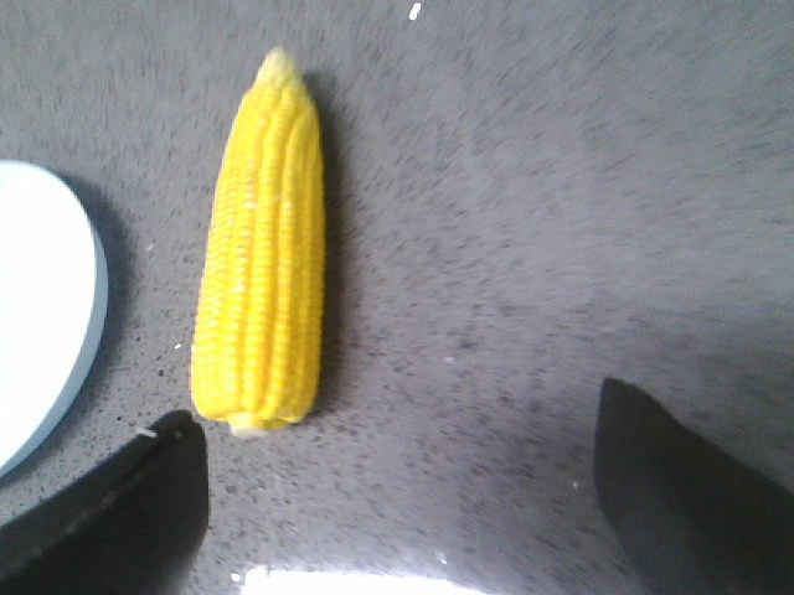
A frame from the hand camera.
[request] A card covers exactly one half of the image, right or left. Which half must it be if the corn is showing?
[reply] right
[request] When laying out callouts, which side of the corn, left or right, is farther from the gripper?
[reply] left
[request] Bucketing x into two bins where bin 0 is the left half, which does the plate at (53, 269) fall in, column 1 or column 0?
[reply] column 0
